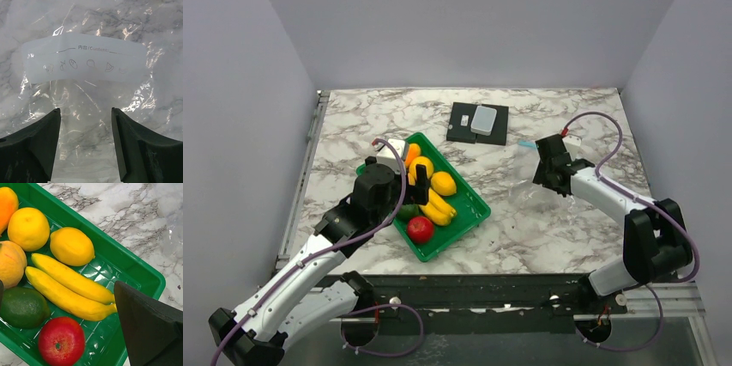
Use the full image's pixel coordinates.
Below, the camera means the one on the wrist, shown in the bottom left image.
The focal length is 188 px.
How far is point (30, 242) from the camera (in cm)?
32.4
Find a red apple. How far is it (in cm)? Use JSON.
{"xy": [61, 342], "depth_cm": 26.9}
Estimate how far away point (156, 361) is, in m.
0.080
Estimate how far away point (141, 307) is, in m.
0.095
